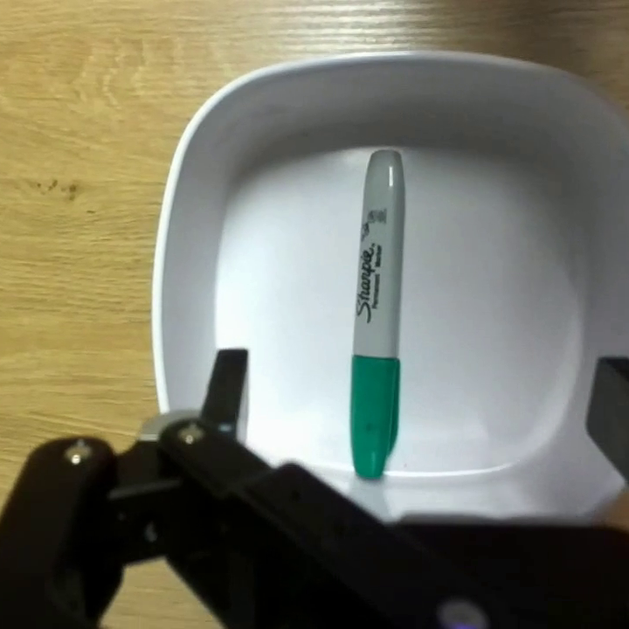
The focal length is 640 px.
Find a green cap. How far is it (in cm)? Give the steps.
Pixel: (373, 369)
Edge pixels: (372, 478), (376, 357)
Size in pixels = sqrt((376 - 372)^2 + (478 - 357)^2) = 121 px
Physical size: about 5.5 cm
Depth = focal length * physical size / size in pixels = 640 * 5.5 / 121 = 29.1 cm
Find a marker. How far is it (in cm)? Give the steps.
Pixel: (384, 195)
Edge pixels: (372, 478), (382, 151)
Size in pixels = sqrt((382 - 372)^2 + (478 - 151)^2) = 327 px
Physical size: about 14.8 cm
Depth = focal length * physical size / size in pixels = 640 * 14.8 / 327 = 29.0 cm
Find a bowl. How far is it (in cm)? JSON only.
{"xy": [536, 237], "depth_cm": 27.7}
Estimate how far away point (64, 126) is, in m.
0.312
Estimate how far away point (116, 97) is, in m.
0.306
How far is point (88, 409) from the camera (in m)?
0.322
